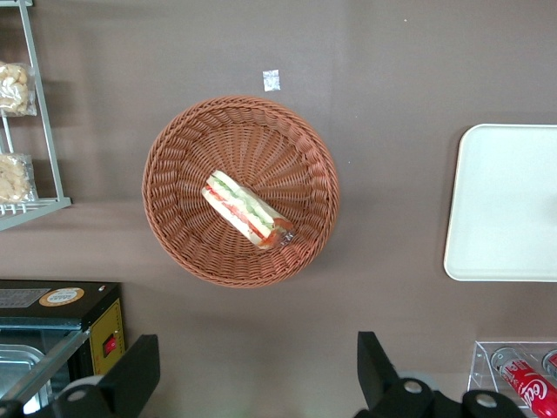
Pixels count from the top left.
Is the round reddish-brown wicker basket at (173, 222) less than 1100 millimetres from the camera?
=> Yes
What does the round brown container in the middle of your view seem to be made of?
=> Woven wicker
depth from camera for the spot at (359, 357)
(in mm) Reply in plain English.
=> The range from the camera to the spot at (359, 357) is 141 millimetres.
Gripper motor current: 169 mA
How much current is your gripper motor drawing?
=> My gripper motor is drawing 169 mA.
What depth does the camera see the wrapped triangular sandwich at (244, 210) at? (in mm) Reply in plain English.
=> The wrapped triangular sandwich at (244, 210) has a depth from the camera of 475 millimetres.
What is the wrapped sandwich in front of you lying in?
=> Basket
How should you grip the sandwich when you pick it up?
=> Grip it gently around the middle so the bread and filling don't get squashed.
